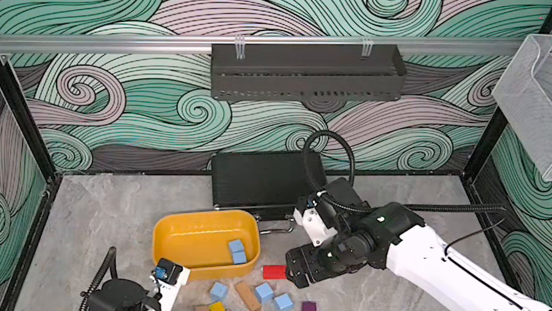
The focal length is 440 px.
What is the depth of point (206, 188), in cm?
120.2
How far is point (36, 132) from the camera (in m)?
1.157
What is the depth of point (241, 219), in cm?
105.0
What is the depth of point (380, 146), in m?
1.220
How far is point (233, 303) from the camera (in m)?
0.979
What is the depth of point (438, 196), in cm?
119.0
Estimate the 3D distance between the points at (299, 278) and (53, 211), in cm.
72.2
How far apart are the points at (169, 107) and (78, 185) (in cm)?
34.0
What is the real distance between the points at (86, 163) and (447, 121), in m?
0.995
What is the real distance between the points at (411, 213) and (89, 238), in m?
0.786
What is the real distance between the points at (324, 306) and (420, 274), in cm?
45.6
